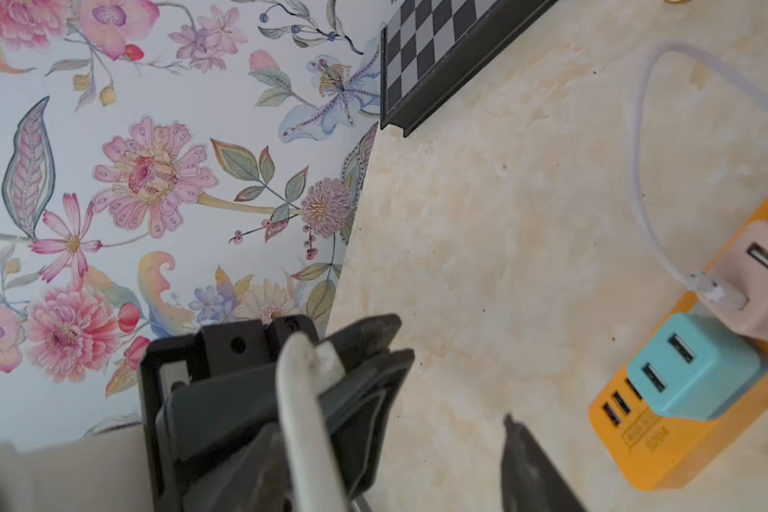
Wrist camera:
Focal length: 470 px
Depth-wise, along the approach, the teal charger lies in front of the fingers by 8.3 cm.
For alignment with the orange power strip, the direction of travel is right.
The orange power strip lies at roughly 24.0 cm from the camera.
